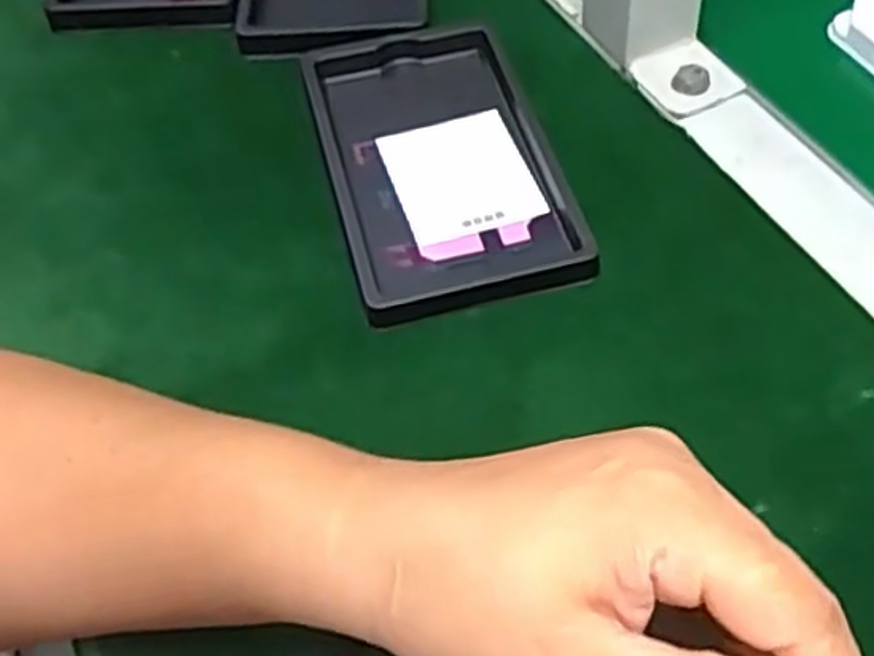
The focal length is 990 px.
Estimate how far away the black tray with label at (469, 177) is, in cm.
41.8
